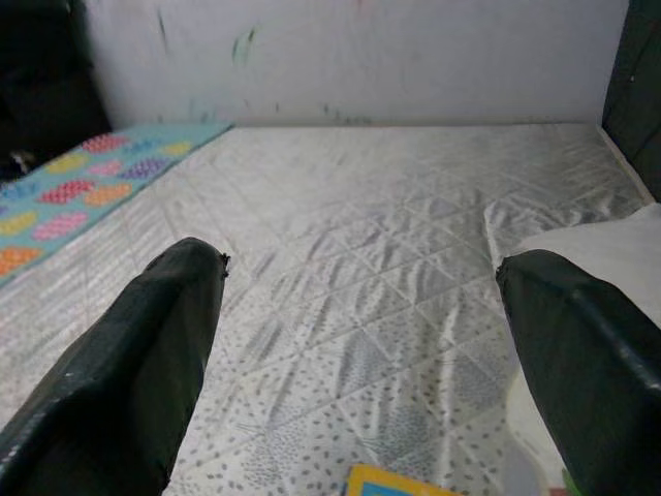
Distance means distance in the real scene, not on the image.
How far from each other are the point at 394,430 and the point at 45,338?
60.8 cm

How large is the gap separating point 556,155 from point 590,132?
18.7cm

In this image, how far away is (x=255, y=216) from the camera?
1011 mm

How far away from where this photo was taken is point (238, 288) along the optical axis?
2.566 feet

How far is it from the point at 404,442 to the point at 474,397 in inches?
4.56

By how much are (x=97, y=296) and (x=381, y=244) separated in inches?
22.22

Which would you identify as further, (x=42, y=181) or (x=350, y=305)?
(x=42, y=181)

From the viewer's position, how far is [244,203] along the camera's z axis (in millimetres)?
1084

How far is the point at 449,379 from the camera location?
1.886ft

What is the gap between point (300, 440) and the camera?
1.698 ft

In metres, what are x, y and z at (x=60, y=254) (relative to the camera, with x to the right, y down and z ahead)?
(-0.619, 0.022, 0.968)

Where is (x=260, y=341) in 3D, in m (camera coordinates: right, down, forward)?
(-0.109, 0.152, 0.664)

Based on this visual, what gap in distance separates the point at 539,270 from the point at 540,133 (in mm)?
1332

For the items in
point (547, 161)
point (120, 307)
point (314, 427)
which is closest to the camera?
point (120, 307)

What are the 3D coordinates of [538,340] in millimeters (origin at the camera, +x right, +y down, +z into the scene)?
(43, 19, 86)

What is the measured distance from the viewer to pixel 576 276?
0.080 m

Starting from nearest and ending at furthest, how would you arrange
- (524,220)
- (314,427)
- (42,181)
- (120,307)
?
1. (120,307)
2. (314,427)
3. (524,220)
4. (42,181)

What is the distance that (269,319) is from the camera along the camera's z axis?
70.3 cm

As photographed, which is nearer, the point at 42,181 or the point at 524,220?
the point at 524,220

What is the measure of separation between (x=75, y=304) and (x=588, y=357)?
0.905 metres

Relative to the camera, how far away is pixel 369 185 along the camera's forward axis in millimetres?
1088

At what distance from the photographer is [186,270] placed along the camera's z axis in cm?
8.1

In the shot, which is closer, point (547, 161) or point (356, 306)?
point (356, 306)
